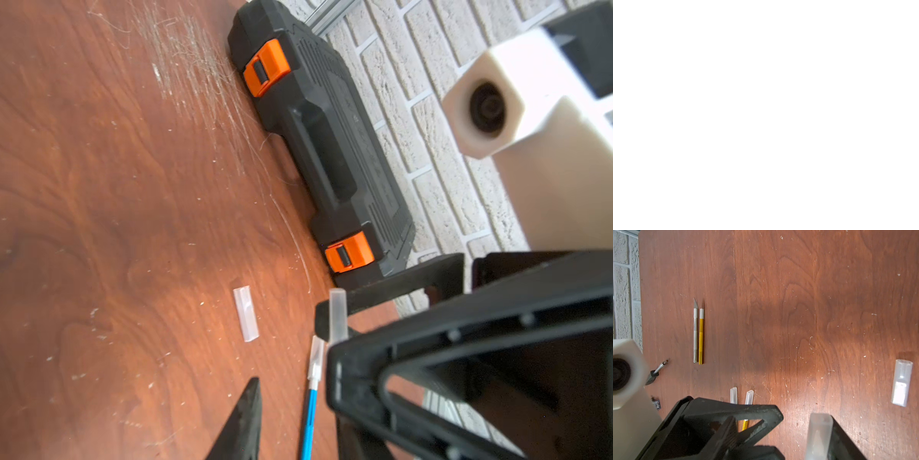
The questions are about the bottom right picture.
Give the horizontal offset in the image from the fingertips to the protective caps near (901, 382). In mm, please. Right 111 millimeters
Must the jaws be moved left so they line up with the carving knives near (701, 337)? Yes
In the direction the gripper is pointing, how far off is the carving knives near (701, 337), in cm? ~23.4 centimeters
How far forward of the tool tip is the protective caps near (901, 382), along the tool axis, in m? ~0.049 meters
